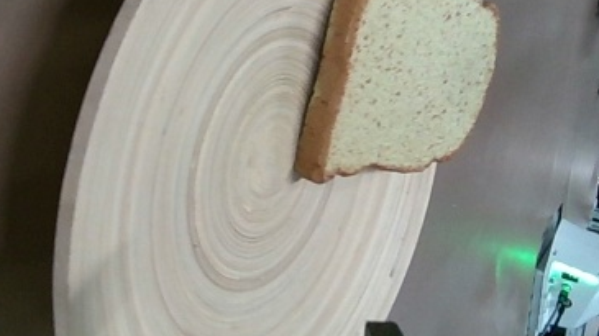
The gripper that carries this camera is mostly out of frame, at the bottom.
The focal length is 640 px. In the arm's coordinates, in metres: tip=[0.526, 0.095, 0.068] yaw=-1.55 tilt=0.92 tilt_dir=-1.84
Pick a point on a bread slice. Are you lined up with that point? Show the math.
Bread slice: pixel (412, 41)
Spot straight below the gripper: (75, 278)
Gap right in the picture ≈ 0.223 m
Gap up in the picture ≈ 0.029 m
Picture right, in the arm's axes = (cos(yaw), sin(yaw)) = (cos(-1.55), sin(-1.55)) = (0.021, -1.000)
Picture up, in the arm's axes = (-sin(yaw), cos(yaw)) = (1.000, 0.021)
Move = gap right · picture right + gap up · picture up = 0.223 · (0.021, -1.000) + 0.029 · (1.000, 0.021) = (0.034, -0.222) m
New position = tip + move = (0.526, 0.095) + (0.034, -0.222) = (0.560, -0.127) m
Distance to move = √(0.034² + (-0.222)²) = 0.225 m
Lined up (within 0.02 m)? 0.225 ≥ 0.02, so no
